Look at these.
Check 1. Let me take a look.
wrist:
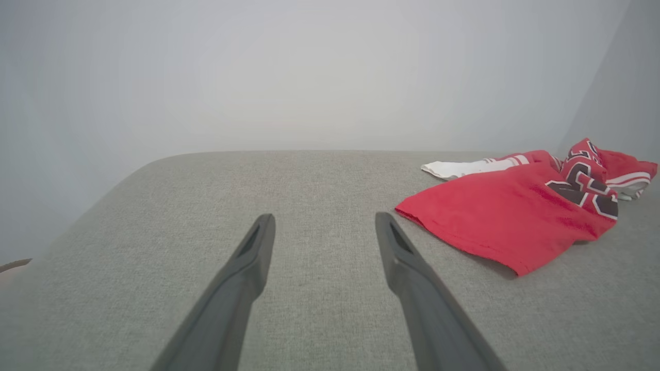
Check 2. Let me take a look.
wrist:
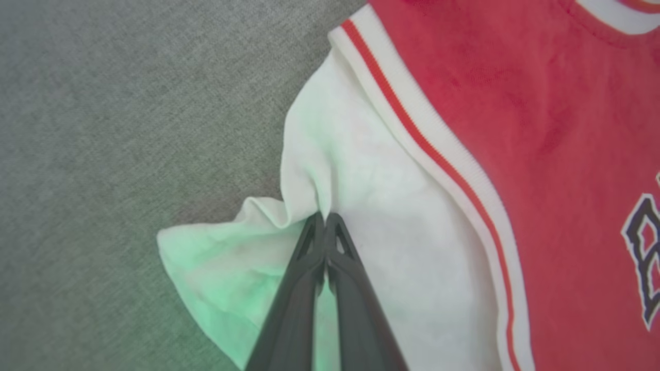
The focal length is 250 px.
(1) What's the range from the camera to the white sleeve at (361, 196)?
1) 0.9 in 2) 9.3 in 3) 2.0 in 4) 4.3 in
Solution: 4
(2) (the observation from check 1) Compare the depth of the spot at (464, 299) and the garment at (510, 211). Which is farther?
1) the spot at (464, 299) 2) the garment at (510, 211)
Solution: 2
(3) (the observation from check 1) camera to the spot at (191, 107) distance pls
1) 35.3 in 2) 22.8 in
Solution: 2
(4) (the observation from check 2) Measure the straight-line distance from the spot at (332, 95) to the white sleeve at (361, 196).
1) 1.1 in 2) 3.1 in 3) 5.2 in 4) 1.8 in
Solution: 4
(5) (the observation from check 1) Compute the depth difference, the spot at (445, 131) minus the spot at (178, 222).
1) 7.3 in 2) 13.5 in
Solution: 2
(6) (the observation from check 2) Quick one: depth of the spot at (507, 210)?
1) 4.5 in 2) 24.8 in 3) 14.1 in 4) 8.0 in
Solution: 1
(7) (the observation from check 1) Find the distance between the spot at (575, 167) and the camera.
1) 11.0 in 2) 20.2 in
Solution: 1
